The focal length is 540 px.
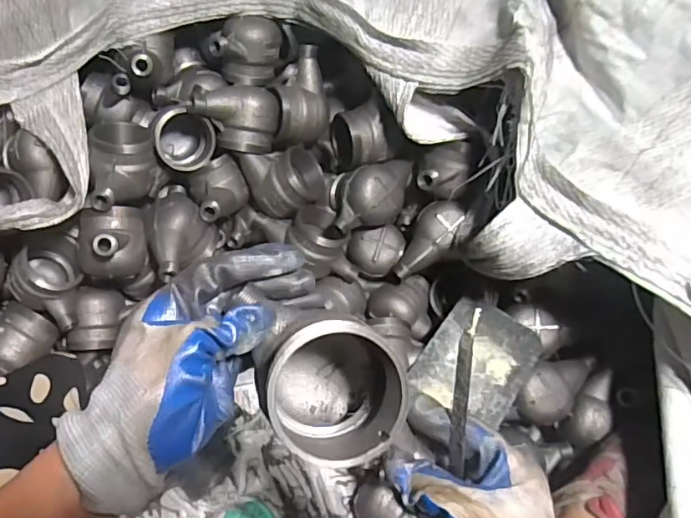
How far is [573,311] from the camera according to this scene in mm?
796

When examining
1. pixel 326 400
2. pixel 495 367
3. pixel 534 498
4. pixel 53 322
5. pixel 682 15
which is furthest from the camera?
pixel 495 367

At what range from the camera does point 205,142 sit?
705 millimetres

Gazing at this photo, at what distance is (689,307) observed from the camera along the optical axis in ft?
1.800

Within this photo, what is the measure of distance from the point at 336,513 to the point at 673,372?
0.438 meters

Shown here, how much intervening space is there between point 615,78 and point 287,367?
1.608 ft

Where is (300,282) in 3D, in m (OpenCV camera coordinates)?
(-0.029, 0.015, 0.333)

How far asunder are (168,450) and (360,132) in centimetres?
53.5

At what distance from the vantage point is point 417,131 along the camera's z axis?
0.682 meters

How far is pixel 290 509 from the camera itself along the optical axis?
2.383 ft

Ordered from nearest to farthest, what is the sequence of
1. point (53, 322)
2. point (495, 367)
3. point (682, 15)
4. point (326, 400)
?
point (326, 400), point (682, 15), point (53, 322), point (495, 367)

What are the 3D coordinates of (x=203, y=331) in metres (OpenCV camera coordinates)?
(-0.075, 0.038, 0.276)

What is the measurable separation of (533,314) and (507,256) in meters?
0.184

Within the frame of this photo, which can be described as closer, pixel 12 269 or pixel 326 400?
pixel 326 400

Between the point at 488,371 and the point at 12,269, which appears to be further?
the point at 488,371

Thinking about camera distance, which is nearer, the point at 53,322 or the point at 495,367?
the point at 53,322

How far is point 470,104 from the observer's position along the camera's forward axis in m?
0.802

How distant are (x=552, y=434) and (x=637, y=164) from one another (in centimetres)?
39.0

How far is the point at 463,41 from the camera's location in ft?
2.141

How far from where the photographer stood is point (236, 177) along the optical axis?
2.357ft

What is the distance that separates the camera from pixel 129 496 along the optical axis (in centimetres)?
25.8

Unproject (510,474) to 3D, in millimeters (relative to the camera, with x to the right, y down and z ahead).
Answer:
(92, 123, 321)

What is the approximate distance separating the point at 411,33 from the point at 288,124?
182mm
